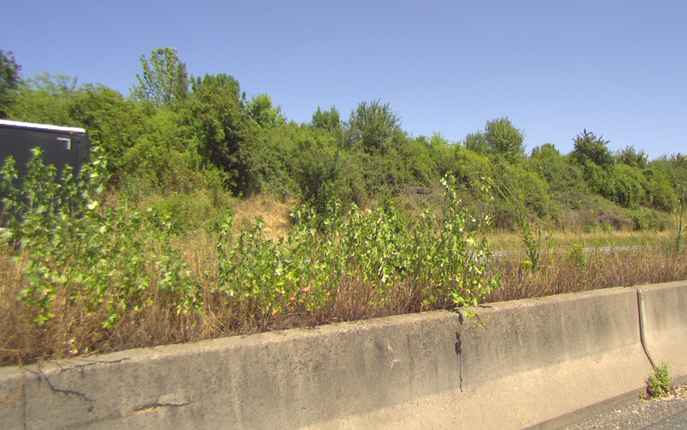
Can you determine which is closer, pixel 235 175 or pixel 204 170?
pixel 204 170

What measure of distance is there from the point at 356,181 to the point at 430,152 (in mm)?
9606

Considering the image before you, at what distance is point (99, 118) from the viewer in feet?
79.2

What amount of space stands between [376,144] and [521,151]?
18521mm

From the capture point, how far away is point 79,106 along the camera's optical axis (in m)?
23.5

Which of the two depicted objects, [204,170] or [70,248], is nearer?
[70,248]

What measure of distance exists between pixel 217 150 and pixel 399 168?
13.4 metres

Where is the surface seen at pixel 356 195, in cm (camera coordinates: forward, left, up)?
(3070, -90, 130)

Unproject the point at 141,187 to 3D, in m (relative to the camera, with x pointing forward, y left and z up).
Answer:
(12.77, 5.63, 0.74)

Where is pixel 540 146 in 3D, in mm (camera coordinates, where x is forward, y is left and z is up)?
(44488, -20535, 6888)

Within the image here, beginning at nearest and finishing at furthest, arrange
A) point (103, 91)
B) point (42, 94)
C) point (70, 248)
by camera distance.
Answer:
point (70, 248) → point (42, 94) → point (103, 91)

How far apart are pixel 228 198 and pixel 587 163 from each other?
37.1 meters

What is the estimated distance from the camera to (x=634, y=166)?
1835 inches

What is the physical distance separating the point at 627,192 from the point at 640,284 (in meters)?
47.7

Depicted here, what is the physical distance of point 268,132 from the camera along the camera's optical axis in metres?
30.2

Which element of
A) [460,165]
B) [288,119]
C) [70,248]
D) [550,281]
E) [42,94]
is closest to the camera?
[70,248]

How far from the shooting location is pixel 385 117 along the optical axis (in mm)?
34813

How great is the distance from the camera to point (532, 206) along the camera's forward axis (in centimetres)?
3636

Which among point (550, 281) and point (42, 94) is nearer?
point (550, 281)

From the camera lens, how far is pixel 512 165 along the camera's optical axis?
126 feet

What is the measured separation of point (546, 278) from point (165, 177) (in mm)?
24549

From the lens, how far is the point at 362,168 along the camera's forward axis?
31439 millimetres

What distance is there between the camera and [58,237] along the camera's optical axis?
91.9 inches
